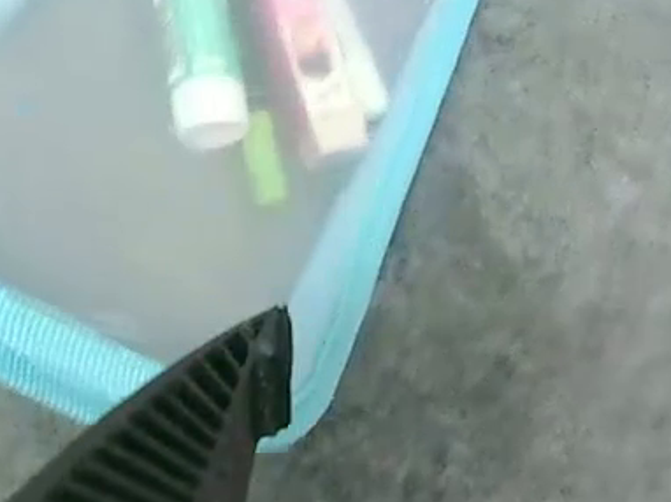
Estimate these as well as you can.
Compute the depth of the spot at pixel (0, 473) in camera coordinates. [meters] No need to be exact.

0.18m

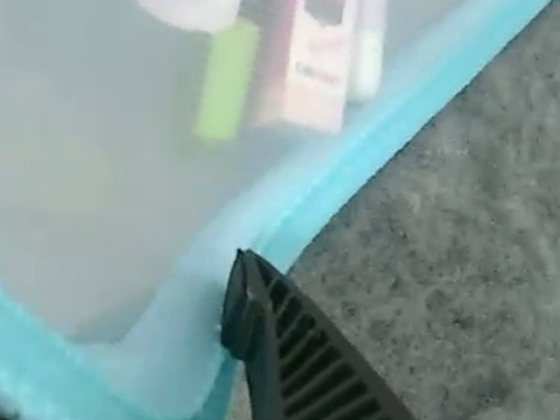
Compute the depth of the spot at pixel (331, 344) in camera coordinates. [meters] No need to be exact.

0.11m

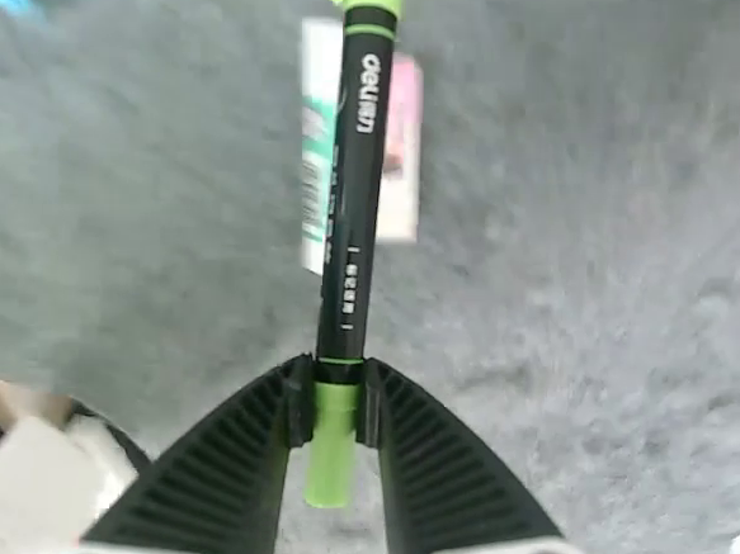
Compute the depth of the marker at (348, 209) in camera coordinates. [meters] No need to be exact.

0.13m

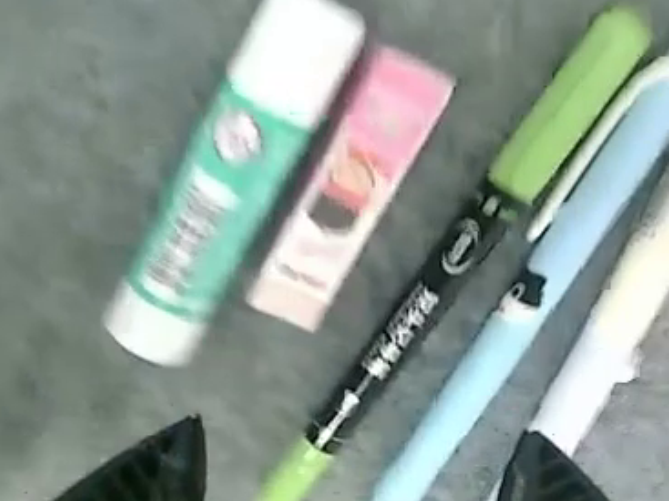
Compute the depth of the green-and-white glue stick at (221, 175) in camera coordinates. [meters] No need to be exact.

0.16m

